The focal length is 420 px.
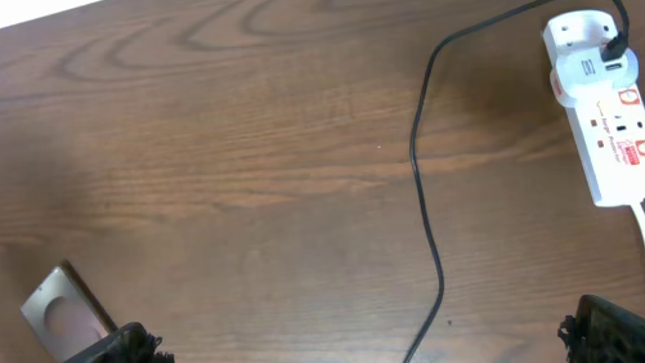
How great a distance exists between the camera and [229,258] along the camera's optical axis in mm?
486

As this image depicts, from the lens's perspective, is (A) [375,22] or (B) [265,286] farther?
(A) [375,22]

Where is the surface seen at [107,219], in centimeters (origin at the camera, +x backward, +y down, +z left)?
(-54.1, 4.8, 27.0)

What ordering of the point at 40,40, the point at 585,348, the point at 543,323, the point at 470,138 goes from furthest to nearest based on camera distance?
1. the point at 40,40
2. the point at 470,138
3. the point at 543,323
4. the point at 585,348

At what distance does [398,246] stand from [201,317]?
0.776ft

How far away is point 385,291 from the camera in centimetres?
43.2

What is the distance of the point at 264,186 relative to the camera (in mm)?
499

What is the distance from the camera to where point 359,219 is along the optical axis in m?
0.46

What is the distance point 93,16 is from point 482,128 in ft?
1.88

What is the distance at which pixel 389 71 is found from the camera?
49.7 centimetres

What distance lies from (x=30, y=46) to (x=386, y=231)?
23.72 inches

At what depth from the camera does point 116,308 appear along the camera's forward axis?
1.662ft

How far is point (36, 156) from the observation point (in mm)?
597

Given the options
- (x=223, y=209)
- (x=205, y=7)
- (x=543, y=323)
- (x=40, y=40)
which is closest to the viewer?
(x=543, y=323)

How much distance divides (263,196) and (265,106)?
4.51 inches

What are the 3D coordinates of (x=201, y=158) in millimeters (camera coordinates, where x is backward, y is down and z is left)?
(-529, -28, 149)

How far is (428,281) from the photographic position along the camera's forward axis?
1.392 ft

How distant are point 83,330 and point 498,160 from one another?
1.698 ft

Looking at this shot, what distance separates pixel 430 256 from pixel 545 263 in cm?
11.3

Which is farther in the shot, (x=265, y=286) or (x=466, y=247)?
(x=265, y=286)

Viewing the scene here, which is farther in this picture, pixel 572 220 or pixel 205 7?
pixel 205 7

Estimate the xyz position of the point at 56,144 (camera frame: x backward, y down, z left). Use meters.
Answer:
(-0.593, -0.050, 0.364)

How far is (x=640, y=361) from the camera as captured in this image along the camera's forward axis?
0.07m
